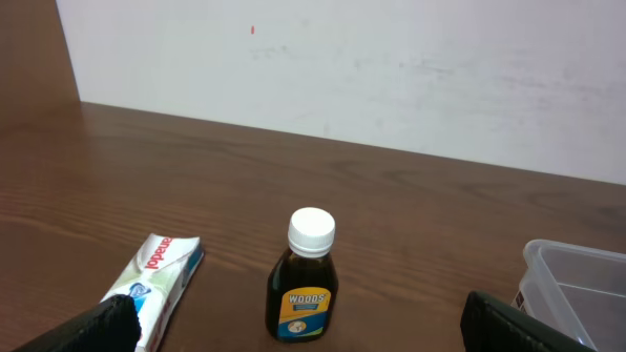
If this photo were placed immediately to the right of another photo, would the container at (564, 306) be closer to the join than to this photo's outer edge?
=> no
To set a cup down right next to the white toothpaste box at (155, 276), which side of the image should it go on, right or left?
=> left
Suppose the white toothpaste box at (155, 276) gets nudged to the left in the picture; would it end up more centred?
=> no
